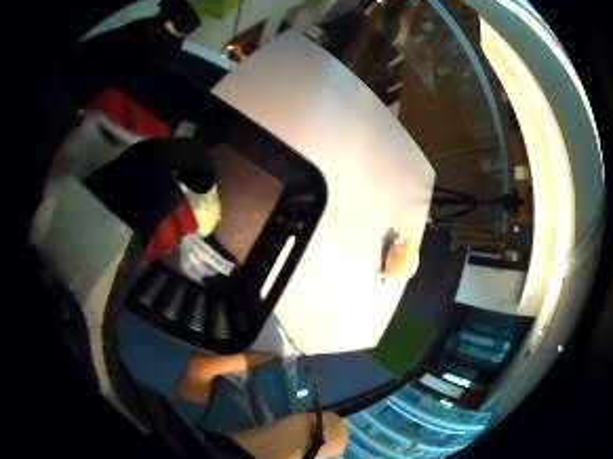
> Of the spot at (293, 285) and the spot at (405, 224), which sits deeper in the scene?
The spot at (405, 224).
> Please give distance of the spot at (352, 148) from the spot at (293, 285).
Around 0.34 m.
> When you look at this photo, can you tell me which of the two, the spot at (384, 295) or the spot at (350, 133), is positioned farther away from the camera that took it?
The spot at (384, 295).
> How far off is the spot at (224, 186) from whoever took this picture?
Around 0.23 m.
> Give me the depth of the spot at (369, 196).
Around 0.38 m.
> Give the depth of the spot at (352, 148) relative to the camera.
Around 0.35 m.
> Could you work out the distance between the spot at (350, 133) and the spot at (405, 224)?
Around 0.31 m.
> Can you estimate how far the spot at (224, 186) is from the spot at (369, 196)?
Around 0.32 m.
